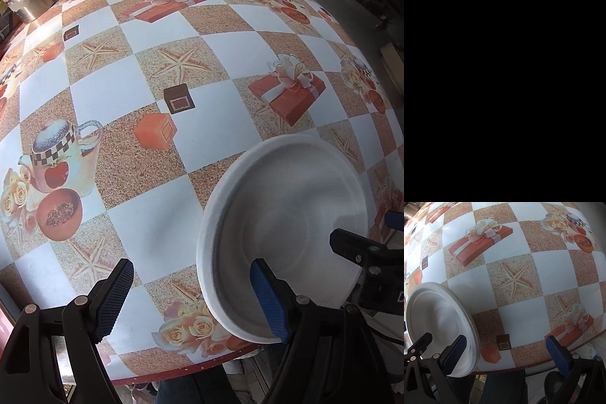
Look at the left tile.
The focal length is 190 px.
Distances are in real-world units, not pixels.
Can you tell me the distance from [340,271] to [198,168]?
136 mm

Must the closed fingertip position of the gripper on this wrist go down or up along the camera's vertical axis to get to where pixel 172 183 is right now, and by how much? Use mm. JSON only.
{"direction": "up", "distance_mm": 54}

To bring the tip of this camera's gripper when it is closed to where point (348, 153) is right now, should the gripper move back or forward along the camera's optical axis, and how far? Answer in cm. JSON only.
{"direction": "forward", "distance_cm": 2.7}

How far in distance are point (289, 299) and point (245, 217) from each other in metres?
0.069

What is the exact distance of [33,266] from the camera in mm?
119

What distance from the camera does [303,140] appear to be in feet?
0.305

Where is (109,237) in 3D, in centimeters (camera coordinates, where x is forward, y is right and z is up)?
(12.9, -6.8, -2.6)

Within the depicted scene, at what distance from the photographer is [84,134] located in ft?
0.405

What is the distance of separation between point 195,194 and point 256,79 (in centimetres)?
11.6

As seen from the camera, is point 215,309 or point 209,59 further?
point 209,59

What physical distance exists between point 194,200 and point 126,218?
0.167 ft

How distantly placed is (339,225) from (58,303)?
9.97 inches

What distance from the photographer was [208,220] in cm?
8.7

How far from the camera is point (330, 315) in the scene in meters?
0.057

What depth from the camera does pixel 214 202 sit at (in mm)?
87

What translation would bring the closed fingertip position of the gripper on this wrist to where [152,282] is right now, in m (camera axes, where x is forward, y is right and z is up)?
(0.006, -0.030, -0.020)

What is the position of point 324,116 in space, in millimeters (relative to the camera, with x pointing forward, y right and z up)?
(150, 124, 87)

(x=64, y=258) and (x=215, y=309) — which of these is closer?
(x=215, y=309)

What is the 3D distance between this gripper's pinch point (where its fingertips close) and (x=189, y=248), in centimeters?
1.2

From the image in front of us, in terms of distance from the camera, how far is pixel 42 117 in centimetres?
11.6

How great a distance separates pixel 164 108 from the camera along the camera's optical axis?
0.429 ft

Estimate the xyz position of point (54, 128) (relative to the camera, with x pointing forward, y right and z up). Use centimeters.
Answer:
(11.9, -12.4, 6.5)

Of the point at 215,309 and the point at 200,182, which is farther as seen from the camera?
the point at 200,182

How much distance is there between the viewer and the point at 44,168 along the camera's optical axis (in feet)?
0.389

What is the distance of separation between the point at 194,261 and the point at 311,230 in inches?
3.92
